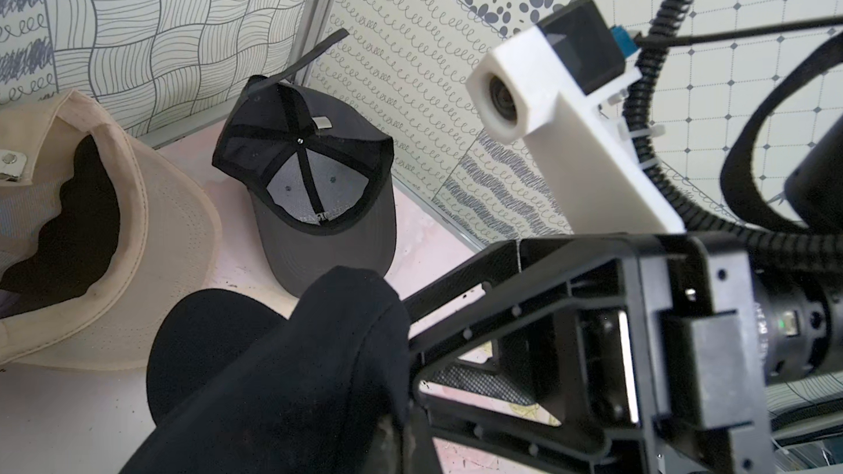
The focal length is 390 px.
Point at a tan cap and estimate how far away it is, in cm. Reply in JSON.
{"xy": [33, 245], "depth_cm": 35.5}
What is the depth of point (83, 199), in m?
0.363
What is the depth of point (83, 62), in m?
0.382
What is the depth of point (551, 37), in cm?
13.8
